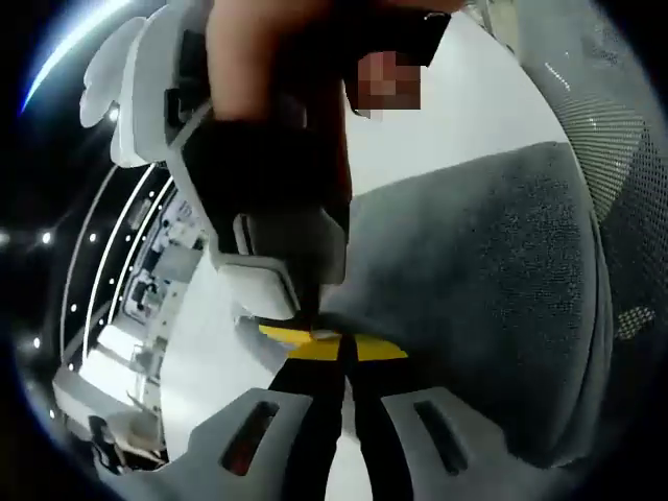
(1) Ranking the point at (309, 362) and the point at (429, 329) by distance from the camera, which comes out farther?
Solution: The point at (429, 329), by depth.
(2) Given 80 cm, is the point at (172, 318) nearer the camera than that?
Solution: nope
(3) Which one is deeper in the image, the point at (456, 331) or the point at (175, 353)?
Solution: That would be the point at (175, 353).
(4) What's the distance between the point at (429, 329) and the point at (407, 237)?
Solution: Looks like 6.8 cm.
